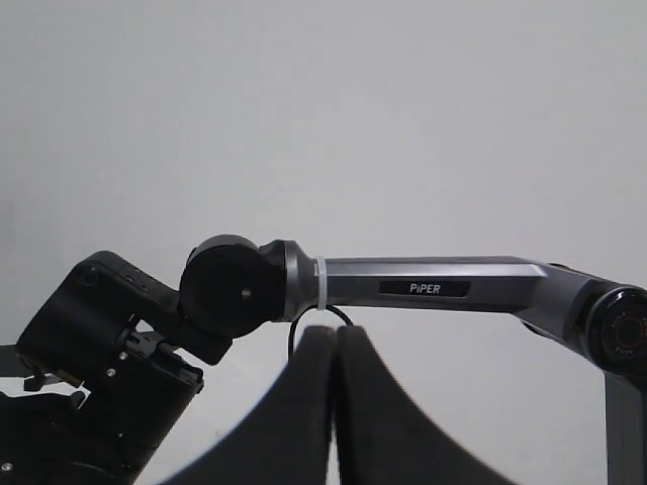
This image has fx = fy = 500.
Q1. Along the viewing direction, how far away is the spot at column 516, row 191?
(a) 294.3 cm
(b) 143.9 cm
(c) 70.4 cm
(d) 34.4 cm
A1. c

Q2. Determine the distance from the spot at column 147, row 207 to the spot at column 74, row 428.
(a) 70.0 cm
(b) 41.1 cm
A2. a

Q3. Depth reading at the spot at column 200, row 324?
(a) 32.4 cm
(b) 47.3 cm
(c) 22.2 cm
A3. a

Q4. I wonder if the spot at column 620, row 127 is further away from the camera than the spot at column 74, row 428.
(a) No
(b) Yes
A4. b

